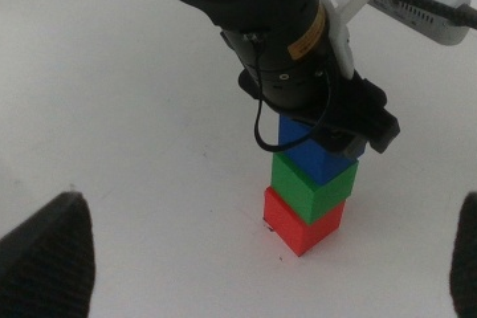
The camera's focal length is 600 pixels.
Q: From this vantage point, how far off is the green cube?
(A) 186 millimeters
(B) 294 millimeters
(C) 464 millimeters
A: C
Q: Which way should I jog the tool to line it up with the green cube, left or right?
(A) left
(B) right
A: B
